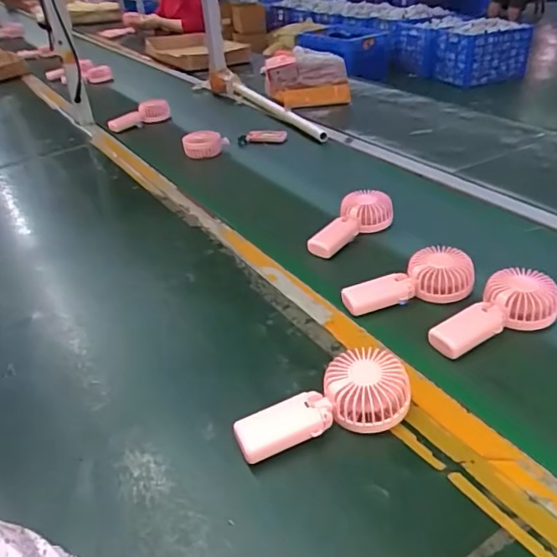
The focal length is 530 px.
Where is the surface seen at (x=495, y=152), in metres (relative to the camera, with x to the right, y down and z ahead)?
(0.471, -0.274, 1.132)

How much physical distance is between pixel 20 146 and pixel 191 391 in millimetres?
1020

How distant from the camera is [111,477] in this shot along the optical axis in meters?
0.52

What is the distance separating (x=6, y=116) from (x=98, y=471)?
1269 millimetres

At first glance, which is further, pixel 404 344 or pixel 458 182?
pixel 458 182

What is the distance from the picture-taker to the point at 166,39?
2.00 metres

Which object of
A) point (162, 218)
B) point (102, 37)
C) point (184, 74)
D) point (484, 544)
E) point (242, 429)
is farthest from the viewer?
point (102, 37)

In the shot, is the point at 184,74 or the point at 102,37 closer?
the point at 184,74

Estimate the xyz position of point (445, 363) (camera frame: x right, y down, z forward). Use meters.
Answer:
(0.199, 0.102, 0.632)

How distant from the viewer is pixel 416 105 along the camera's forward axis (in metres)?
1.44

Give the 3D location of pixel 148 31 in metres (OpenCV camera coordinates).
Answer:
(-0.567, -1.079, 2.281)

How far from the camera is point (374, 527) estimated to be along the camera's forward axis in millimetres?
453

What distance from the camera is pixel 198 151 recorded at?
1.17m

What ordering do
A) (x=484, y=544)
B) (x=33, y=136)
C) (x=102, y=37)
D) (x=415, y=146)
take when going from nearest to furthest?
(x=484, y=544), (x=415, y=146), (x=33, y=136), (x=102, y=37)

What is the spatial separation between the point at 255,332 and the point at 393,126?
2.685ft

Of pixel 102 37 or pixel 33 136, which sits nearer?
pixel 33 136

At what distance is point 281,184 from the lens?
1133 millimetres

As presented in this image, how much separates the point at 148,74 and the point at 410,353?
165.5 cm

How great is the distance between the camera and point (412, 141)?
121.1cm

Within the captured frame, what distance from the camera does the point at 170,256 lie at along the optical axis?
838mm

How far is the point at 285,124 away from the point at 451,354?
2.885 feet

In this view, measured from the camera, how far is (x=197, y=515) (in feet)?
1.56

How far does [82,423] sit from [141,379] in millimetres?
78
